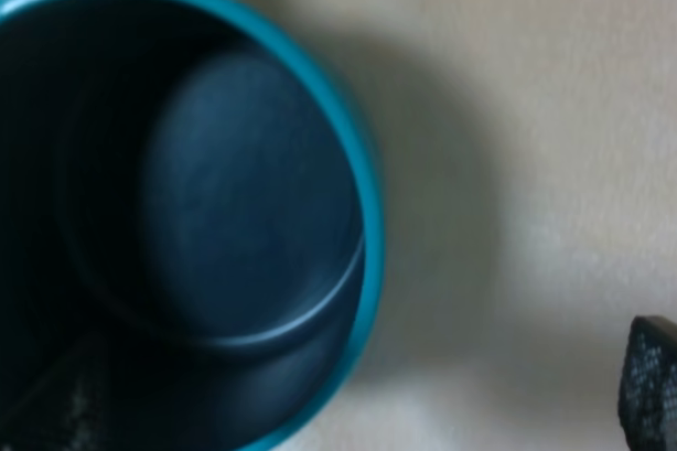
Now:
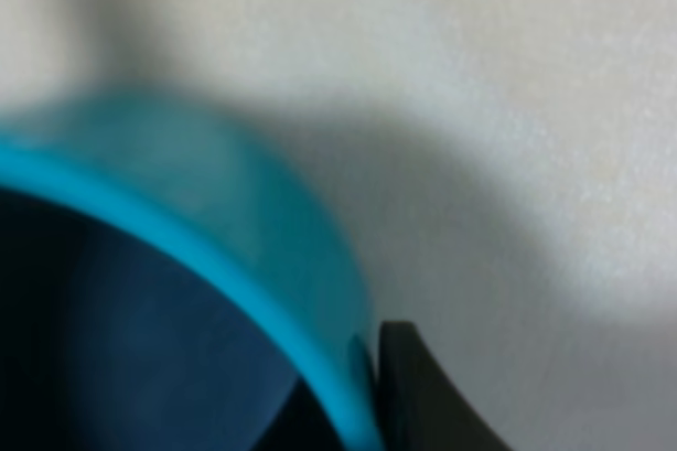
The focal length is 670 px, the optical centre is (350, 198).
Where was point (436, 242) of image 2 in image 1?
[410, 180]
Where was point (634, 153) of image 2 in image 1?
[538, 120]
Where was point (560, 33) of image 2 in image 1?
[490, 41]
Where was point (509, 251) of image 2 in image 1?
[459, 187]
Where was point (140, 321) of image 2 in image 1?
[199, 241]
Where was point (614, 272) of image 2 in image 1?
[527, 201]
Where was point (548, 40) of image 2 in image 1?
[483, 45]
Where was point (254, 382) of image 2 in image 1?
[280, 286]
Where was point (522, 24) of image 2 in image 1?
[466, 35]
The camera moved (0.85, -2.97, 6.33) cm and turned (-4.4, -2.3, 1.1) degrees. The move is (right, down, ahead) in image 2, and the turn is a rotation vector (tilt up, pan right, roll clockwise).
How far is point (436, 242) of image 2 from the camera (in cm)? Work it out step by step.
In image 1: (410, 180)
Lens distortion: small
With the camera's turn undone = (410, 180) rotated by (4.4, 2.3, -1.1) degrees = (437, 127)
Parallax in y = 127 - 242 = -115 px
Pixels from centre = 127 - 198 = -71 px
Depth = (focal length * move down - pixels from centre * move ahead) / parallax = (670 * (-2.97) - (-71) * 6.33) / (-115) = (-1989.9 - (-449.43)) / (-115) = -1540.47 / (-115) = 13.4 cm
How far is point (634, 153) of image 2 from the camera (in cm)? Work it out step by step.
In image 1: (538, 120)
Lens distortion: small
With the camera's turn undone = (538, 120) rotated by (4.4, 2.3, -1.1) degrees = (568, 62)
Parallax in y = 62 - 153 = -91 px
Pixels from centre = 62 - 198 = -136 px
Depth = (focal length * move down - pixels from centre * move ahead) / parallax = (670 * (-2.97) - (-136) * 6.33) / (-91) = (-1989.9 - (-860.88)) / (-91) = -1129.02 / (-91) = 12.4 cm
